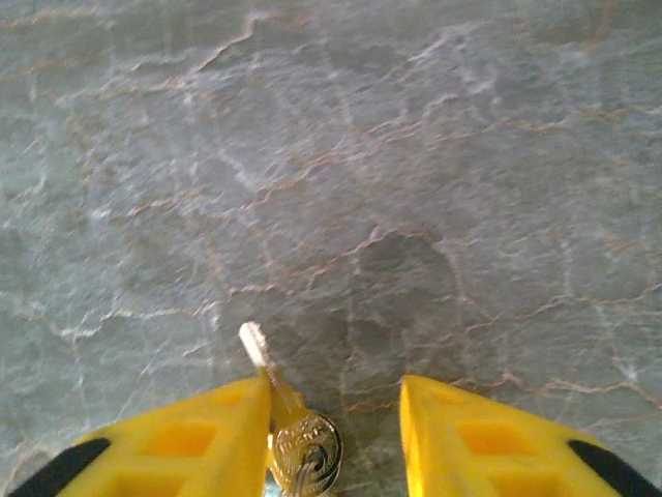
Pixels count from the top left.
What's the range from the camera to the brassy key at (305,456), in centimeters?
The camera is 9.3 centimeters from the brassy key at (305,456).

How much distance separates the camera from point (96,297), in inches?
Point (96,297) sits about 4.0 inches away.

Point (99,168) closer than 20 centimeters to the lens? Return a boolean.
True

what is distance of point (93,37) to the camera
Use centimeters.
Somewhere near 10.2 centimeters.

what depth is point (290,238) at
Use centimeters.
Around 9.6 centimeters.

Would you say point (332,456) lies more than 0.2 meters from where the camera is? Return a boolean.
False

